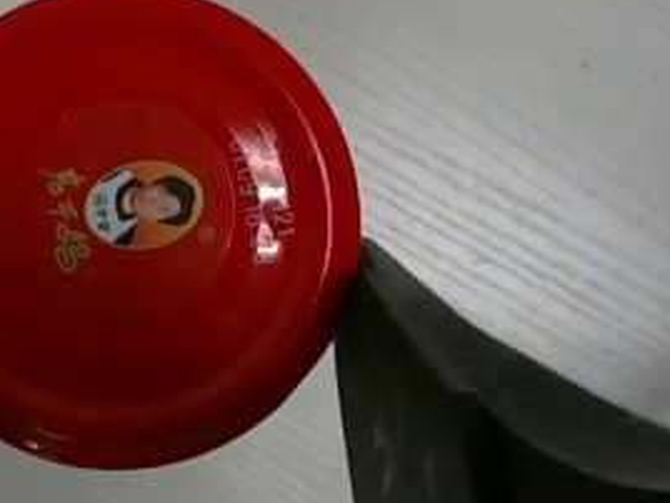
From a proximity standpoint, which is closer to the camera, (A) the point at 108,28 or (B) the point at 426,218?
(A) the point at 108,28

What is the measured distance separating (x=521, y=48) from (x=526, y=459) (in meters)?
0.22

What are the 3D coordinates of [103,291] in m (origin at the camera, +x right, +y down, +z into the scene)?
(-0.030, 0.005, 0.129)

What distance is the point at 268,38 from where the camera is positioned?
0.14m

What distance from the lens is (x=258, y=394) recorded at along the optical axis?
5.23 inches

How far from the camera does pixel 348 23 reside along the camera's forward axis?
0.27 meters

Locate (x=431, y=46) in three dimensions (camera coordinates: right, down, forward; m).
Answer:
(0.026, -0.056, 0.274)

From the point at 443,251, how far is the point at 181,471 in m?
0.09

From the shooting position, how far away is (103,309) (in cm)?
12.9

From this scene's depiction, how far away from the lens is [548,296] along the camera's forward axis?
276 mm

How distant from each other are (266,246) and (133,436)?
30 millimetres

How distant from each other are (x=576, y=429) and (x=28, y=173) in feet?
0.26

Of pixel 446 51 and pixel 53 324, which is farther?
pixel 446 51

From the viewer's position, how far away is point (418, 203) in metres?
0.27

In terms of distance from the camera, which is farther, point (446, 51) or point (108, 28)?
point (446, 51)

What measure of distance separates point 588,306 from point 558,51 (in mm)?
69

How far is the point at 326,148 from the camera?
137 millimetres

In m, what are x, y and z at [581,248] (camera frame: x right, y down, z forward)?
(0.064, -0.002, 0.278)

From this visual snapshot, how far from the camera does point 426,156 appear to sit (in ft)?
0.89

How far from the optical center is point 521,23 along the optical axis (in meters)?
0.28

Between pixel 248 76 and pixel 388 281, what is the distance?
0.112ft
